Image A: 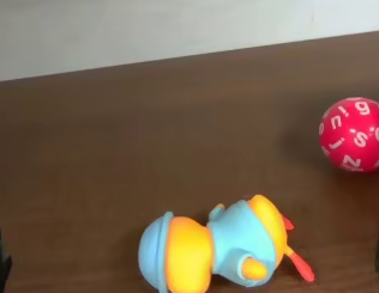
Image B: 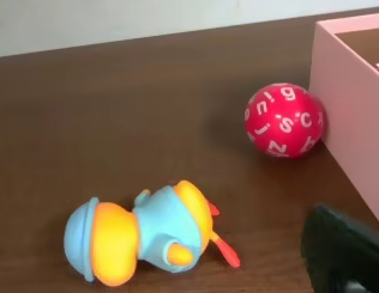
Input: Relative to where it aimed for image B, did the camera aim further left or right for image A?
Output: Left
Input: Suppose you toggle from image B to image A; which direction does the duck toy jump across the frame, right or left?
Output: Right
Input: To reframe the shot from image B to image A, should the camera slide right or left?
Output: Left
